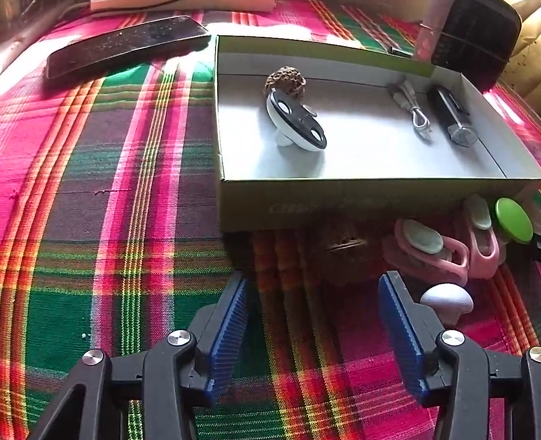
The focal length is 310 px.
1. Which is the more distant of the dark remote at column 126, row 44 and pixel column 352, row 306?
The dark remote at column 126, row 44.
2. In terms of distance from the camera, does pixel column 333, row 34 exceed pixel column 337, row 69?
Yes.
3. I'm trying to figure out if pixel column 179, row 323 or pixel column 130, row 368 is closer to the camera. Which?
Pixel column 130, row 368.
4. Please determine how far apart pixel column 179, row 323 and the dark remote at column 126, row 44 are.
~23.9 cm.
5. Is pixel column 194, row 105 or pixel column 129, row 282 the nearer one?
Pixel column 129, row 282.
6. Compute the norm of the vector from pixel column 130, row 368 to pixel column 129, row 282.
~5.6 cm.
